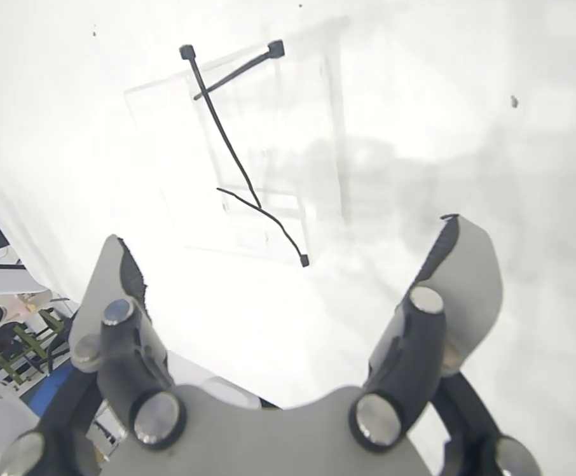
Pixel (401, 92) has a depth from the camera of 118 millimeters.
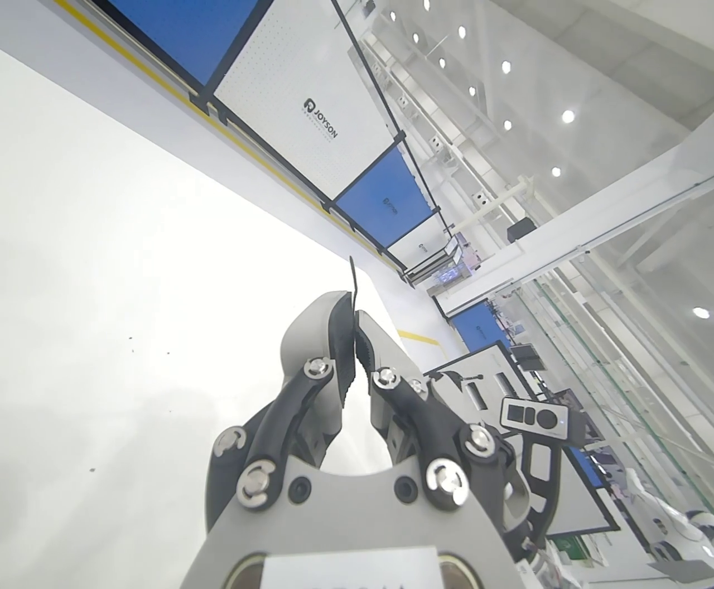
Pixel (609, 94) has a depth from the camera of 3060 millimeters.
